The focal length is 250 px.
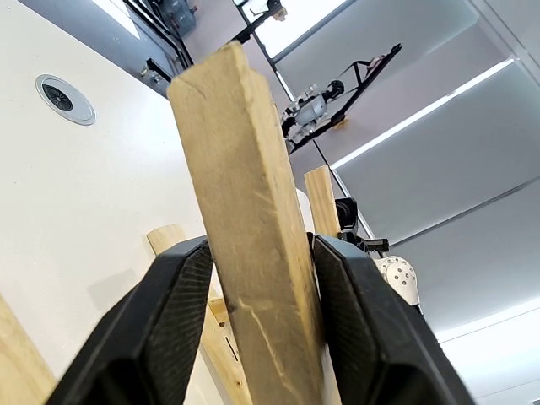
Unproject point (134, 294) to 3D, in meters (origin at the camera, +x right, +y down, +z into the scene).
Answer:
(-0.034, 0.019, 0.065)

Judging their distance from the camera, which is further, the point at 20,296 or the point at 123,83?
the point at 123,83

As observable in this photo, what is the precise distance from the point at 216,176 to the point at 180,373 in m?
0.05

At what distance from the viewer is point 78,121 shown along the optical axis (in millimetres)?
260

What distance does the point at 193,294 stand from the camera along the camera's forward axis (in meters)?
0.08

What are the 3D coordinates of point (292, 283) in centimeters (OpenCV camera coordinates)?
(0.6, 1.7, 6.8)

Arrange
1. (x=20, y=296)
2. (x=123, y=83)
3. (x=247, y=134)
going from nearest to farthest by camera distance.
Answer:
(x=247, y=134), (x=20, y=296), (x=123, y=83)

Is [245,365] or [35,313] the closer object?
[245,365]

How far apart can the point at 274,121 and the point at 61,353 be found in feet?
0.62

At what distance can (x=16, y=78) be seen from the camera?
0.715ft

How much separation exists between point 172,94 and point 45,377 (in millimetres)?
175

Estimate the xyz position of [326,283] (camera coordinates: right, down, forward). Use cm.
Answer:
(1.8, 2.0, 8.2)

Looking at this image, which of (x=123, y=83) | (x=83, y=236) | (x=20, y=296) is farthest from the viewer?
(x=123, y=83)

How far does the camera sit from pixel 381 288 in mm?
63

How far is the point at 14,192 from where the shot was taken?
179mm

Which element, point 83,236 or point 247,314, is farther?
point 83,236

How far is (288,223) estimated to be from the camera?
0.07 metres

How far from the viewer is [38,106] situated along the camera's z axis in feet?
0.74

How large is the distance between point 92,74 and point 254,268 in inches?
14.54

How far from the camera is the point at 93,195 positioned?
0.771ft

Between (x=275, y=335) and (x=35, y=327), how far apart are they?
0.553 ft

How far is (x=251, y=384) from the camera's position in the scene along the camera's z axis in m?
0.07

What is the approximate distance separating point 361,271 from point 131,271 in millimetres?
224
